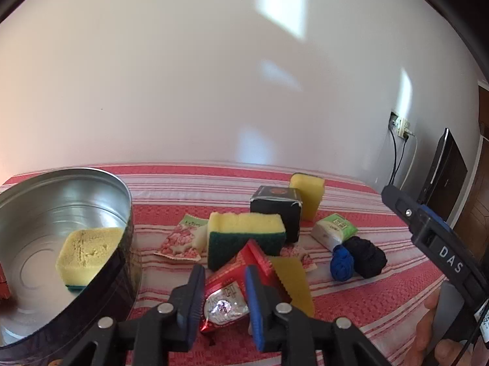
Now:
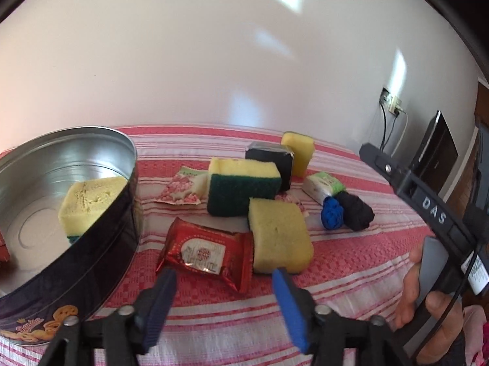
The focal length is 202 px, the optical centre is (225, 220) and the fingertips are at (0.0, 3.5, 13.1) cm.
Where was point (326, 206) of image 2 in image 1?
[336, 257]
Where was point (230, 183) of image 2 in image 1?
[230, 241]
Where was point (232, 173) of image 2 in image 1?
[233, 231]
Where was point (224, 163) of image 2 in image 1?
[224, 219]
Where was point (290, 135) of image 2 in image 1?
[299, 177]
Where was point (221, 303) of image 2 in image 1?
out of view
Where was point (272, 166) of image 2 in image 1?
[276, 219]
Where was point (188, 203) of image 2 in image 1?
[188, 259]
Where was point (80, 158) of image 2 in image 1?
[80, 198]
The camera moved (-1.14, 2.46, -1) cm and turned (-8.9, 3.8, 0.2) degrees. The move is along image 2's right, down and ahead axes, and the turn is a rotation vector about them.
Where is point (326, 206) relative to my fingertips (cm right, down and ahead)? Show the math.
Match in image 1: (336, 257)
Lens distortion: too large to triangulate
Estimated depth: about 21.4 cm
Right of the camera: about 11.8 cm
Down from the camera: about -1.6 cm
Offset = (right, down, depth) - fingertips = (11.8, -1.6, 21.4) - (0.0, 3.5, 13.1) = (11.8, -5.1, 8.3) cm
Would closing now pinch that exact spot? no
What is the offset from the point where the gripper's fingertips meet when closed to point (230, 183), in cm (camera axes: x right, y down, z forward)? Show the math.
Match in image 1: (230, 241)
Lens distortion: small
Corrected for the turn = (230, 241) rotated by (8.9, -3.8, -0.2) degrees = (217, 210)
Shift in y = 210 - 183 = 27 px
Pixels from centre = 210 - 220 = -10 px
Depth = (focal length * move down - pixels from centre * move ahead) / shift = (202 * 2.46 - (-10) * (-1)) / 27 = (496.92 - 10) / 27 = 486.92 / 27 = 18.0 cm
Right of the camera = (x - centre x) * depth / focal length = (230 - 225) * 18.0 / 202 = 0.4 cm
Down from the camera = (y - centre y) * depth / focal length = (183 - 220) * 18.0 / 202 = -3.3 cm
Offset = (right, down, depth) - fingertips = (0.4, -3.3, 18.0) - (0.0, 3.5, 13.1) = (0.4, -6.8, 4.9) cm
Would closing now pinch that exact spot? no
